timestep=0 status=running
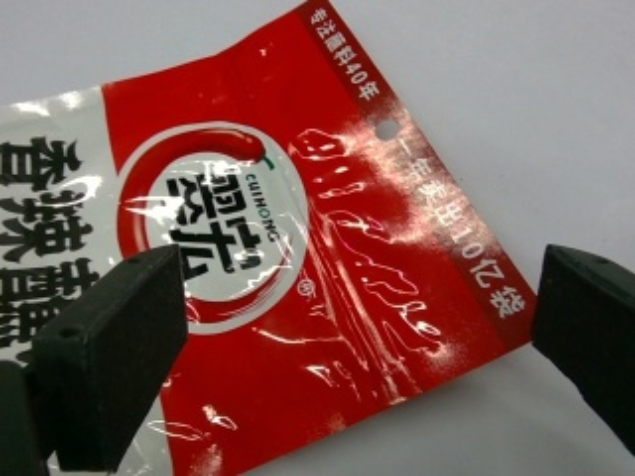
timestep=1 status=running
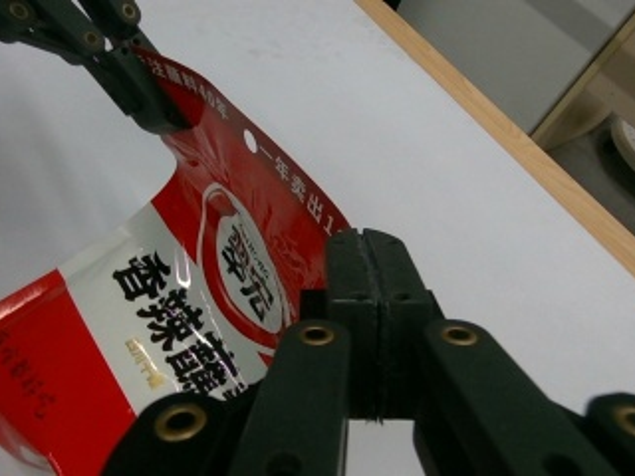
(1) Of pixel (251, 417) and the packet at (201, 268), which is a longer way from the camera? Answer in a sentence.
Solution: Of the pair pixel (251, 417) and the packet at (201, 268), the one farther out is the packet at (201, 268).
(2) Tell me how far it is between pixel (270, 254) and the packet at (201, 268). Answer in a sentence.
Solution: Pixel (270, 254) and the packet at (201, 268) are 5.8 centimeters apart.
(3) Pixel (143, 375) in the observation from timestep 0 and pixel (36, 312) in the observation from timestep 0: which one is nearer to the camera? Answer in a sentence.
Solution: From the camera's viewpoint, the closer of pixel (143, 375) in the observation from timestep 0 and pixel (36, 312) in the observation from timestep 0 is pixel (143, 375) in the observation from timestep 0.
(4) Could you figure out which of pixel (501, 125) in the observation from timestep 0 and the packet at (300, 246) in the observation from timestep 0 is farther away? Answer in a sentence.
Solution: Checking pixel (501, 125) in the observation from timestep 0 against the packet at (300, 246) in the observation from timestep 0, the farther from the camera turns out to be pixel (501, 125) in the observation from timestep 0.
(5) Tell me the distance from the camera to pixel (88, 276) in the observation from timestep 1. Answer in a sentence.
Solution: The picture puts pixel (88, 276) in the observation from timestep 1 at a depth of 22.2 centimeters.
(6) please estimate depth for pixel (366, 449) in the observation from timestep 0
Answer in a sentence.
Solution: The distance between the lens and pixel (366, 449) in the observation from timestep 0 is 11.2 centimeters.
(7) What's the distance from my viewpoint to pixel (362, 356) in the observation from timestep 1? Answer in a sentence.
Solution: Pixel (362, 356) in the observation from timestep 1 sits 8.0 centimeters from the camera.
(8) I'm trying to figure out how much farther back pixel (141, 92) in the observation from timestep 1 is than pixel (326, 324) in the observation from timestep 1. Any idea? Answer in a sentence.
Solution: The range offset of pixel (141, 92) in the observation from timestep 1 beyond pixel (326, 324) in the observation from timestep 1 is 9.6 centimeters.
